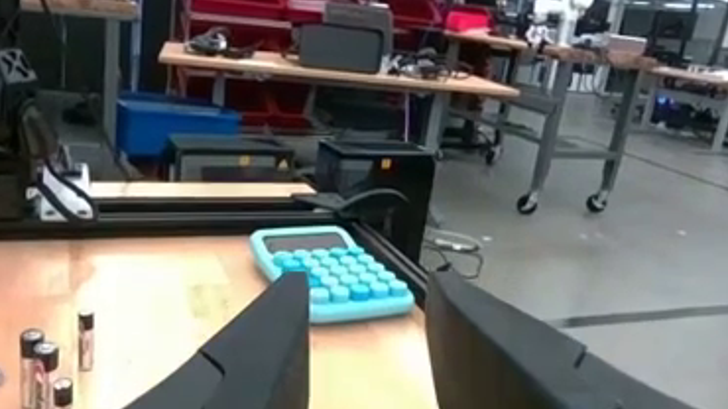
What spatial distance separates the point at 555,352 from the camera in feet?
0.252

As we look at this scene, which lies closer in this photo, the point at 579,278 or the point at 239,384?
the point at 239,384

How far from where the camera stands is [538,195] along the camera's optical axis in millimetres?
3850

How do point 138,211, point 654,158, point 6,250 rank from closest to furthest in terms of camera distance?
point 6,250 → point 138,211 → point 654,158

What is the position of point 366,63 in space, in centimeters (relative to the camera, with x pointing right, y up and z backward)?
(0.7, 67.8, -307.7)

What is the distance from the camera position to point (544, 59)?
12.014 ft

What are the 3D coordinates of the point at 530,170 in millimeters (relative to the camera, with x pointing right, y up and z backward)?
(1194, 252, -4761)

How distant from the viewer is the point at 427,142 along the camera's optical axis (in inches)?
139.51

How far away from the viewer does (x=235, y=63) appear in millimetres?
2821

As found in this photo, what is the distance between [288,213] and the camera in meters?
0.719

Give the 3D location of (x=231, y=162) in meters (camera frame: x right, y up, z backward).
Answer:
(-0.500, 0.158, -2.351)

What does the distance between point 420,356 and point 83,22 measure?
3.113m

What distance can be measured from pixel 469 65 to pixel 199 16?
157.9 cm

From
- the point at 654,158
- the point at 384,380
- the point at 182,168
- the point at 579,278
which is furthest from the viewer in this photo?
the point at 654,158

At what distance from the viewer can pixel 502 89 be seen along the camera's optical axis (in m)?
3.364

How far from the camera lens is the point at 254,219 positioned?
691 millimetres

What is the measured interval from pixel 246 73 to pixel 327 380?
98.88 inches

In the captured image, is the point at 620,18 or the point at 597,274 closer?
the point at 597,274

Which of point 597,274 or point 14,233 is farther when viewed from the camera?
point 597,274

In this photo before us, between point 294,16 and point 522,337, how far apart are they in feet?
11.715

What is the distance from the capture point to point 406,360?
0.501 m

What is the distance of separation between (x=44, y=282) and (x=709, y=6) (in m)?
6.344

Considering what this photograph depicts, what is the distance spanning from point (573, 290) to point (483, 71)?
151.6cm
